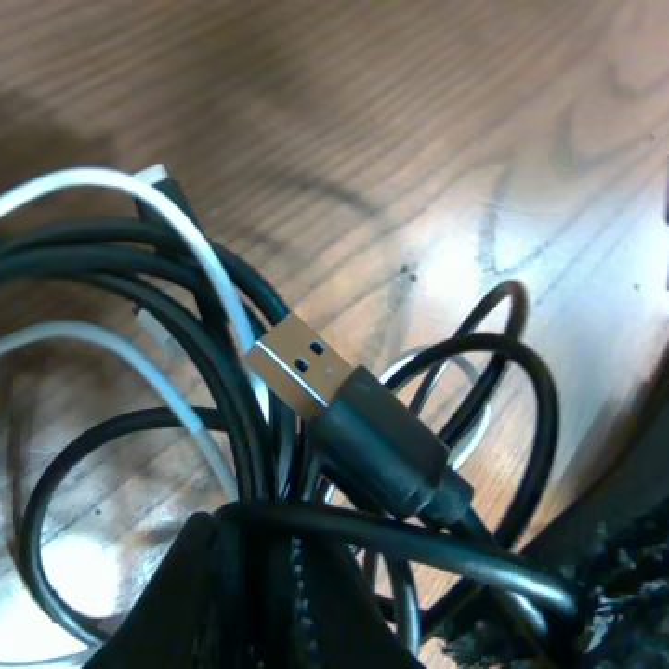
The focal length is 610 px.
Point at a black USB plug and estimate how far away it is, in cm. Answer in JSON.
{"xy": [376, 445], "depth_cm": 9.1}
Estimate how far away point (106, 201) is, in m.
0.156
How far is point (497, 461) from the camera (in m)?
0.281
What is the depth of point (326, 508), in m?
0.082
